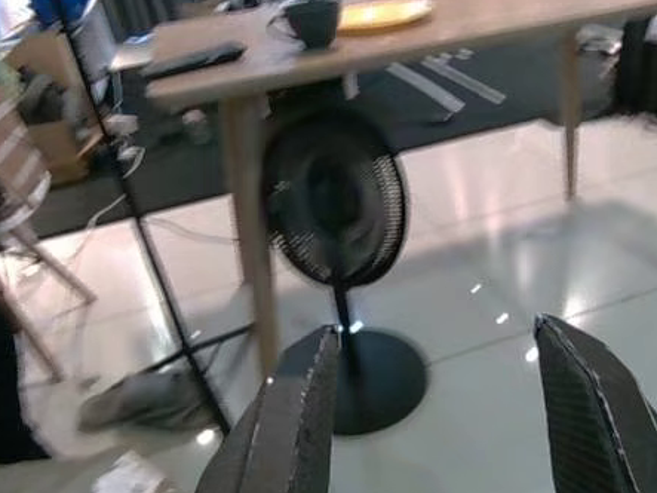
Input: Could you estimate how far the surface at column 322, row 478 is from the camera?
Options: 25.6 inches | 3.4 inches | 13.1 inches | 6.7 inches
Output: 3.4 inches
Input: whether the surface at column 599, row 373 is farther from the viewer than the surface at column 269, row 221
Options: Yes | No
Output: No
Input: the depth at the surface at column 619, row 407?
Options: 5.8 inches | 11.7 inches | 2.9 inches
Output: 2.9 inches
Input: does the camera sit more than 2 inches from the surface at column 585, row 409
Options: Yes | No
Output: Yes
